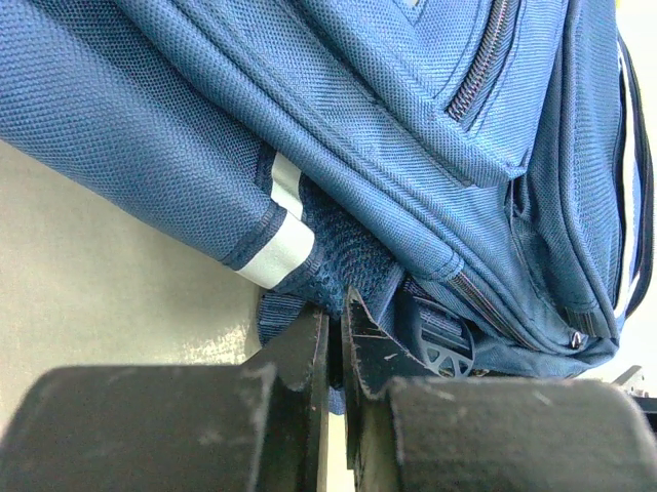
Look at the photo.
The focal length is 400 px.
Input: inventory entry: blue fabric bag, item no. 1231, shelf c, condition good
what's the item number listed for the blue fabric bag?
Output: item no. 1231
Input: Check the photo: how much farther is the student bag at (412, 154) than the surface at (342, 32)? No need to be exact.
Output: 1 inch.
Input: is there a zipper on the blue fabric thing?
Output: yes, it has a zipper.
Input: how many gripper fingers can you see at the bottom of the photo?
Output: there are two gripper fingers.
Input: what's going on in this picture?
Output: a dark two-fingered gripper is right up against a blue fabric bag with zippers and pale trim, lying on a light surface.
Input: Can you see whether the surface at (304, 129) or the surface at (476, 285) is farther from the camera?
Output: The surface at (476, 285).
